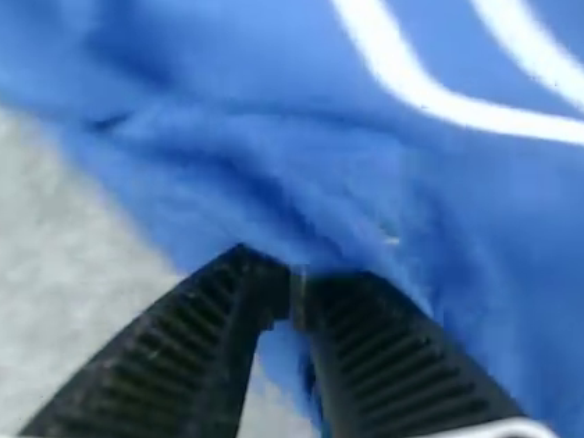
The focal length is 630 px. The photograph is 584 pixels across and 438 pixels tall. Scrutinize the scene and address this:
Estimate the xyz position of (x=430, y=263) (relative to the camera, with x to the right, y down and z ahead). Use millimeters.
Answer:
(30, 10, 137)

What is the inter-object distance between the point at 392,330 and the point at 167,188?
54mm

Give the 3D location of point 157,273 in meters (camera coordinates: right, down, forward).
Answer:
(-0.031, 0.012, 0.149)

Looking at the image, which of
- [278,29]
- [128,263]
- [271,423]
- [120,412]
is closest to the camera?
[120,412]

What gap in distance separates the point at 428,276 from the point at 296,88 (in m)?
0.05

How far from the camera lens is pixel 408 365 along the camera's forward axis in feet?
0.31

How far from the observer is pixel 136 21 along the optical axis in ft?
0.38

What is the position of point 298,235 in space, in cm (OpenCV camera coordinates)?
(0.1, 0.3, 12.9)

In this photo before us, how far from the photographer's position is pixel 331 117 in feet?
0.41

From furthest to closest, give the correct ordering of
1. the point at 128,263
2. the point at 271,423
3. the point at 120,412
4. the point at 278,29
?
1. the point at 271,423
2. the point at 128,263
3. the point at 278,29
4. the point at 120,412

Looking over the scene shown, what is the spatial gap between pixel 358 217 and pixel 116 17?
0.06 m

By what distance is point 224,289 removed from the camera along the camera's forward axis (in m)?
0.11

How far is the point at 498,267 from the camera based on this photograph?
138mm

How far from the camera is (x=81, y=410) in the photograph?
0.287ft

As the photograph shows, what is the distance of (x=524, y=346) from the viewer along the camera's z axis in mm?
147

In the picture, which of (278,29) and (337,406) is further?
(278,29)

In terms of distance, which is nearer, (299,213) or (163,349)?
(163,349)

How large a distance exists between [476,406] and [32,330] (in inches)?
4.53

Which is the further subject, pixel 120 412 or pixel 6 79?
pixel 6 79

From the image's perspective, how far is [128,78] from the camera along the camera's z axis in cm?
12.3

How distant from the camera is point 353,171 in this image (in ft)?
0.42

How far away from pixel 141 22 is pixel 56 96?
0.073 ft
